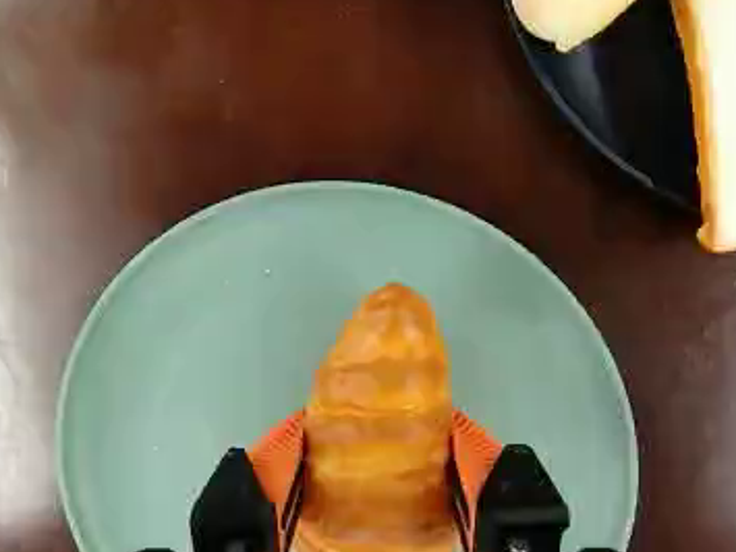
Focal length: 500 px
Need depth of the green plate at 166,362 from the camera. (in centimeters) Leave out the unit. 23
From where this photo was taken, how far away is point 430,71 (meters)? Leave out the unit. 0.21
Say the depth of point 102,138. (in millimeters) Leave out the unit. 229
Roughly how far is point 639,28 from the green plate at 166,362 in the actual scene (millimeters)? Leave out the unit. 238
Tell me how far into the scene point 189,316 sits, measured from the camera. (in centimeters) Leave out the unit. 22
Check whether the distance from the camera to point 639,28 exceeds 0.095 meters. Yes.
